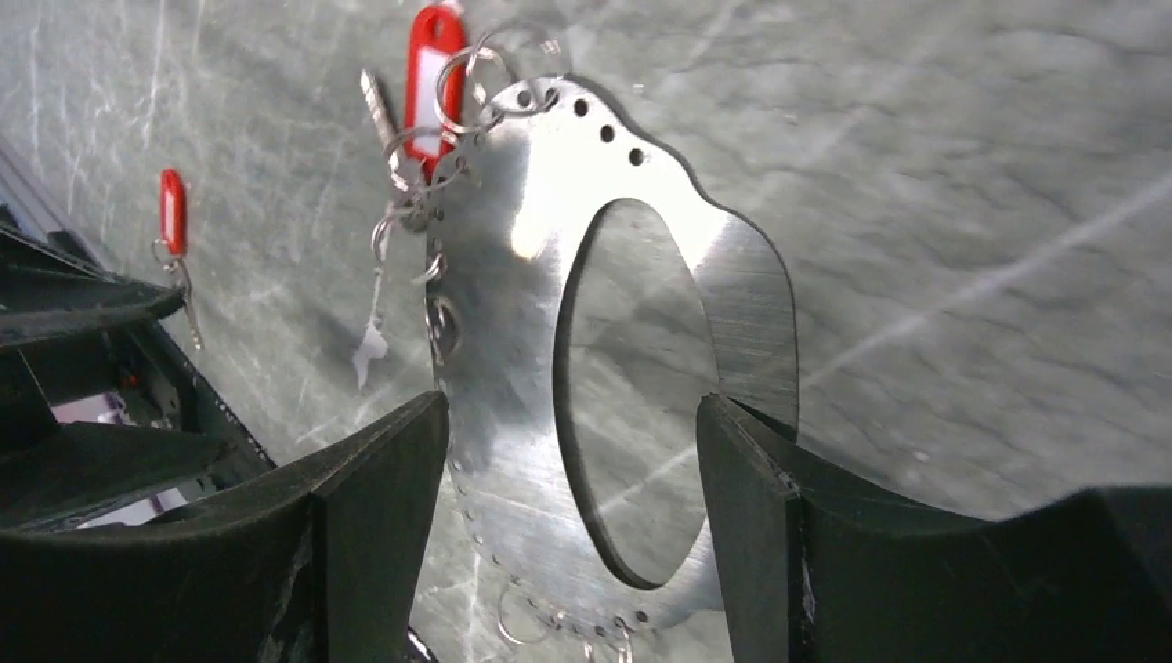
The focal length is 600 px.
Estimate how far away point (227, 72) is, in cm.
24.9
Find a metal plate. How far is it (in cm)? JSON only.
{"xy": [567, 159], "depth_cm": 15.7}
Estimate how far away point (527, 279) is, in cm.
17.6
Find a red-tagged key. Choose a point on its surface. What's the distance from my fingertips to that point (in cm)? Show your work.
Where the fingertips would meet: pixel (573, 404), depth ~ 14.9 cm
Red-tagged key: pixel (173, 200), depth ~ 30.5 cm
Forward = object depth - fingertip depth = 30.5 - 14.9 = 15.6 cm
Right of the fingertips ~ -21.1 cm
Down from the fingertips ~ -8.4 cm
Distance = sqrt(forward**2 + right**2 + down**2) = sqrt(15.6**2 + (-21.1)**2 + (-8.4)**2) = 27.6 cm
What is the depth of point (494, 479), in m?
0.209
